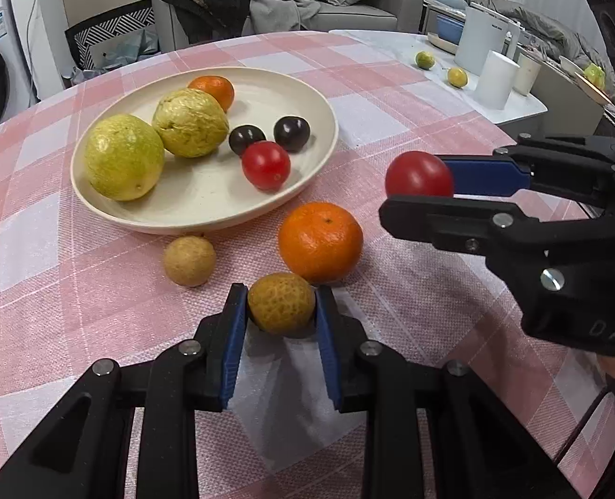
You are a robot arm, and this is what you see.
[request] Answer this for the image: the loose longan @ (190, 260) closer to the camera than the tomato @ (266, 165)? (yes/no)
[reply] yes
[request] Could you estimate how far pixel (151, 192) is from the camera (centimetres)?
[reply] 16.4
[request] How far does the orange @ (320, 241) lie from the point of view of this shot (centimetres)?
[reply] 12.4
[request] Nearer to camera: pixel (402, 298), or pixel (314, 198)?
[reply] pixel (402, 298)
[request] Which one is closer up, pixel (171, 77) or the table @ (53, 252)?
[reply] table @ (53, 252)
[request] Compared with pixel (121, 107), is pixel (75, 180) farther from the camera? (yes/no)
[reply] no
[request] Looking at this photo, what's the depth of pixel (34, 231) (centimetres)?
[reply] 13.8
[request] How far would I have to move to get from the tomato @ (266, 165) to the orange @ (320, 241) in a straight line (centimetres)?
[reply] 6.0
